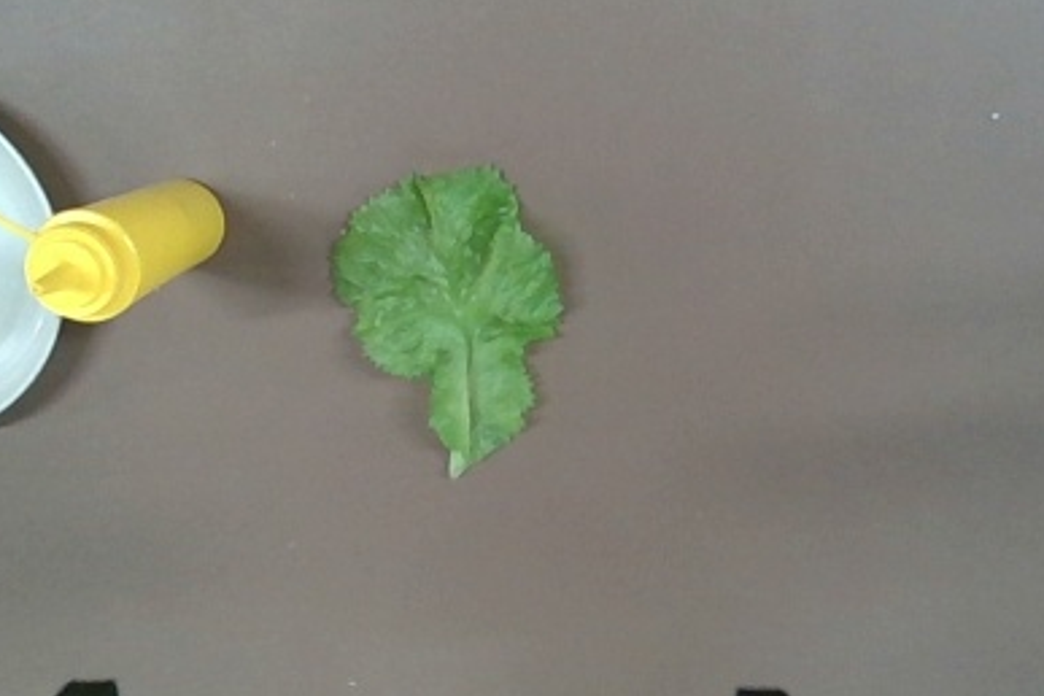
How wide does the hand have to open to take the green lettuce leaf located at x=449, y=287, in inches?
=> 4.3 inches
